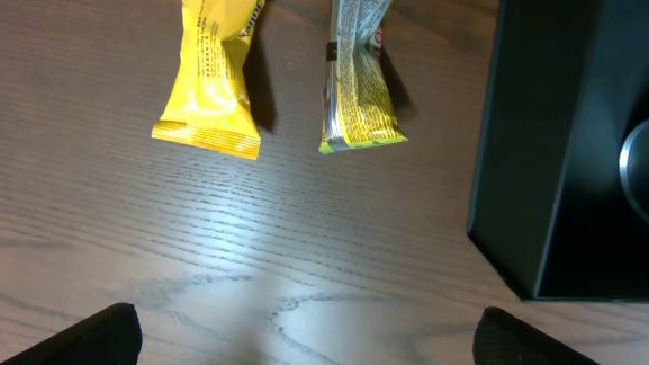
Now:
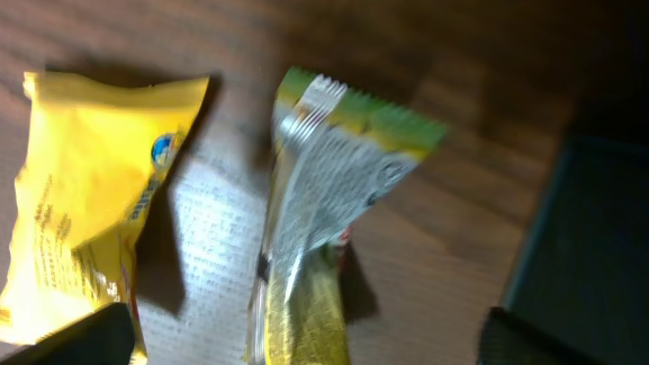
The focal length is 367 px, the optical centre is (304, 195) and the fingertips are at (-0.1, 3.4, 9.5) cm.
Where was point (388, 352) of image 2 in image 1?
[420, 132]
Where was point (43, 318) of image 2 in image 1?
[199, 108]
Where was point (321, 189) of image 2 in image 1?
out of view
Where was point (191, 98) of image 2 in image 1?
out of view
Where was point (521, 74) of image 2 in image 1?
out of view
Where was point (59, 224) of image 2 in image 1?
[211, 27]
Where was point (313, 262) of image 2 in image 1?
[362, 48]
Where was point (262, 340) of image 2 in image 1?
[336, 104]
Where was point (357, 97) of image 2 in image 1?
out of view
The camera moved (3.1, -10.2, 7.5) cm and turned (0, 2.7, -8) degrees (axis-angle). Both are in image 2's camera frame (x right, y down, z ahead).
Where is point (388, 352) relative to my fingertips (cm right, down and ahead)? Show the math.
In image 1: (420, 132)
Lens distortion: small
With the camera's turn undone = (420, 132) rotated by (0, -2.7, 8) degrees = (409, 148)
Disparity in y = 148 - 352 = -204 px
Pixels from centre = 148 - 195 = -47 px
Depth = (focal length × move down - pixels from centre × move ahead) / disparity = (367 × (-10.2) - (-47) × 7.5) / (-204) = (-3743.4 - (-352.5)) / (-204) = -3390.9 / (-204) = 16.6 cm
Right of the camera = (x - centre x) × depth / focal length = (388 - 304) × 16.6 / 367 = 3.8 cm
Down from the camera = (y - centre y) × depth / focal length = (352 - 195) × 16.6 / 367 = 7.1 cm
From the fingertips = (right, down, depth) - fingertips = (3.8, 7.1, 16.6) - (-0.1, 3.4, 9.5) = (3.9, 3.7, 7.1) cm
Between the fingers? no
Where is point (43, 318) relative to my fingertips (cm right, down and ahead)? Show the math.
In image 1: (199, 108)
Lens distortion: small
With the camera's turn undone = (199, 108) rotated by (0, -2.7, 8) degrees = (193, 92)
Disparity in y = 92 - 318 = -226 px
Pixels from centre = 92 - 195 = -103 px
Depth = (focal length × move down - pixels from centre × move ahead) / disparity = (367 × (-10.2) - (-103) × 7.5) / (-226) = (-3743.4 - (-772.5)) / (-226) = -2970.9 / (-226) = 13.1 cm
Right of the camera ≈ -9.5 cm
Down from the camera ≈ 4.4 cm
From the fingertips = (right, down, depth) - fingertips = (-9.5, 4.4, 13.1) - (-0.1, 3.4, 9.5) = (-9.4, 1.0, 3.6) cm
Between the fingers? no
